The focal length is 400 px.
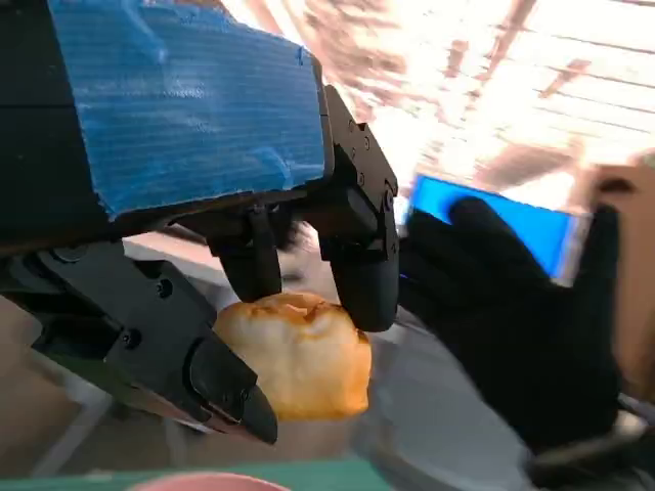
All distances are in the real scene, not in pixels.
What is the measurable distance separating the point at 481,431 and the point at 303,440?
3.144 ft

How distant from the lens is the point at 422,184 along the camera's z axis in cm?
124.6

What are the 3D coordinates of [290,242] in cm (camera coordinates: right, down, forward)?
(-17.2, -2.4, 192.1)

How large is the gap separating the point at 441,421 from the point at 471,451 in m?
0.097

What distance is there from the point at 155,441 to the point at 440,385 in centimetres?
106.3

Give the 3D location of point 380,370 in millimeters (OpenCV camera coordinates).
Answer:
(150, 341, 1115)

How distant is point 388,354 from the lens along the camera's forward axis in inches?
43.41

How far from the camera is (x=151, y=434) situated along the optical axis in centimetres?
148.0

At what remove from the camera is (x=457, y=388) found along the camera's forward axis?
40.39 inches

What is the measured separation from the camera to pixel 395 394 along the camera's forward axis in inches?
43.25

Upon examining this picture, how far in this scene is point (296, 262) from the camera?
6.854 feet

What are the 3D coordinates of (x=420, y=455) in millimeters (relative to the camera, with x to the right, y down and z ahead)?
(252, 558, 1070)

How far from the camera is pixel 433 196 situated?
48.80 inches

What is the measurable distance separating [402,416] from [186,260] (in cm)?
84.0

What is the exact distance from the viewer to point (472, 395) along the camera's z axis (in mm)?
1012

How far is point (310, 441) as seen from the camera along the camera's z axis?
1741 millimetres
